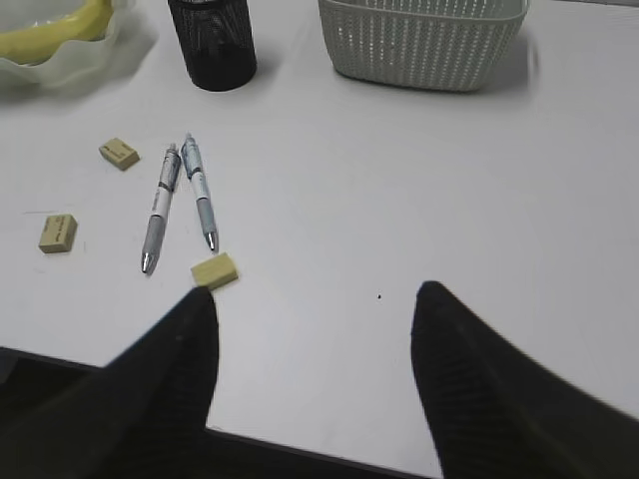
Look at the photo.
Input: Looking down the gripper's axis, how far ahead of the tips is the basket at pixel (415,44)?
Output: 37.7 cm
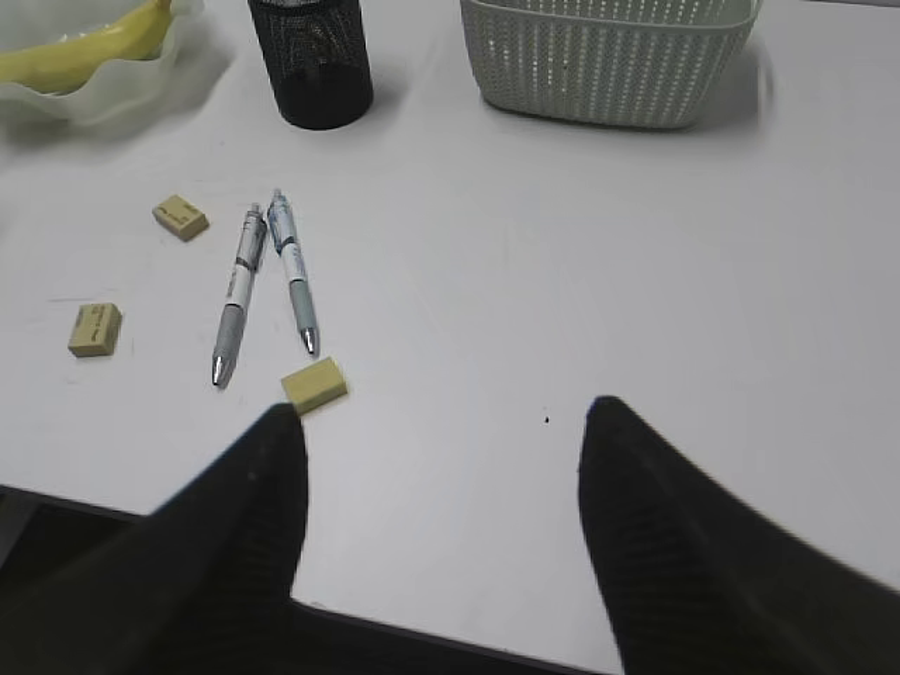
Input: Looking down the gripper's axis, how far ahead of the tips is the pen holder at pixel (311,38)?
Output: 39.5 cm
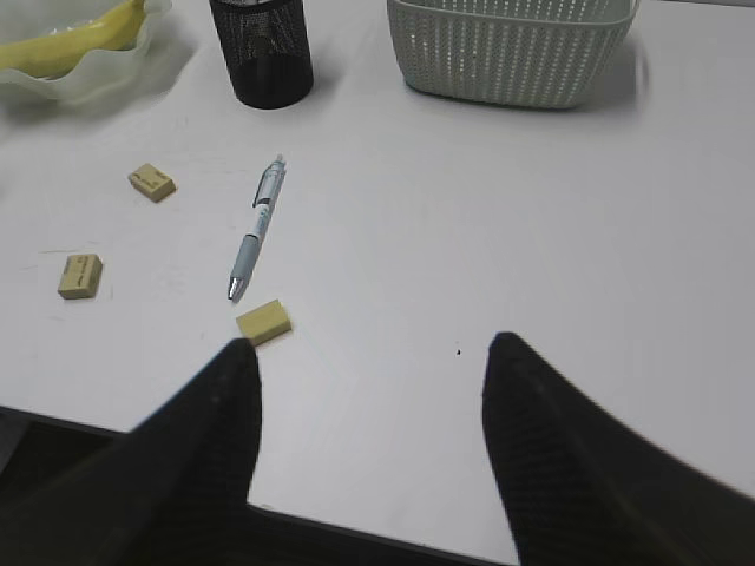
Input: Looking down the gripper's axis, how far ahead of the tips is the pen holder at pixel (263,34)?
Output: 39.7 cm
